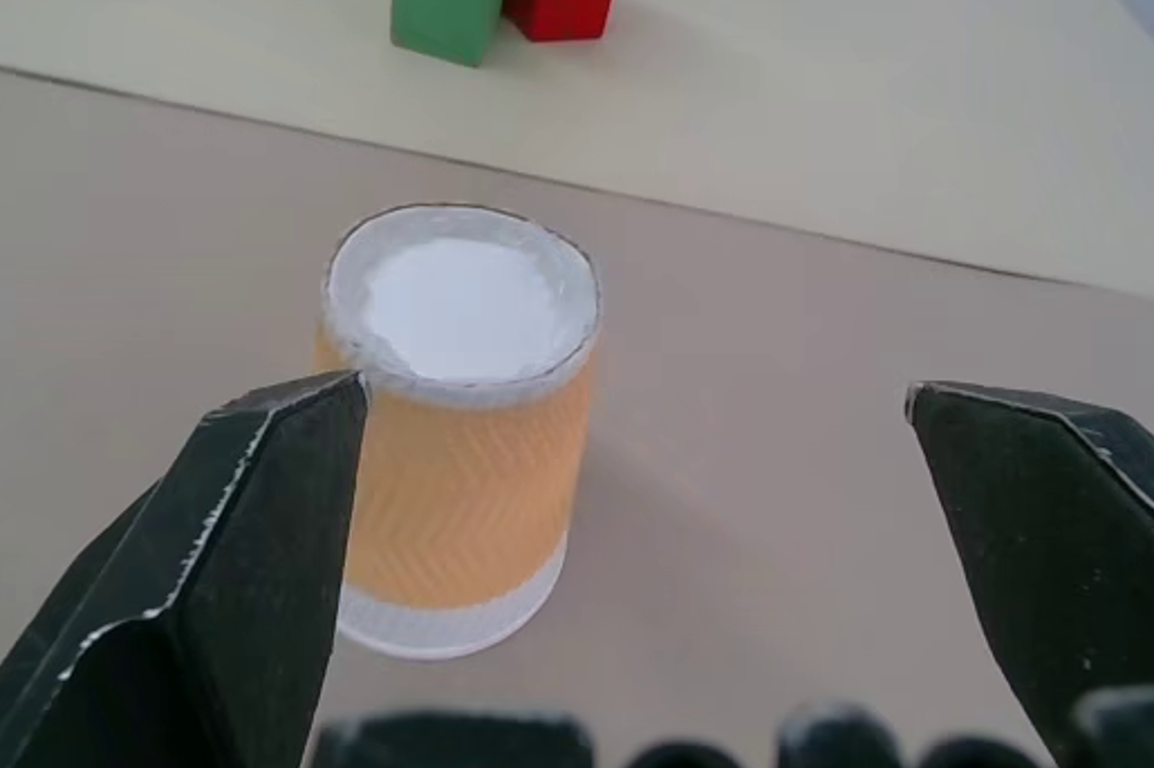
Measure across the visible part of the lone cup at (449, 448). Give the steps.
Actual span ≈ 10.4 cm
Edges: (430, 660), (471, 207)
Span in pixels = √((471 − 430)² + (660 − 207)²) = 455 px
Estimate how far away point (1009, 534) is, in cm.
8.2
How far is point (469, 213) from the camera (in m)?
0.201
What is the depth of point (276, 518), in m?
0.071
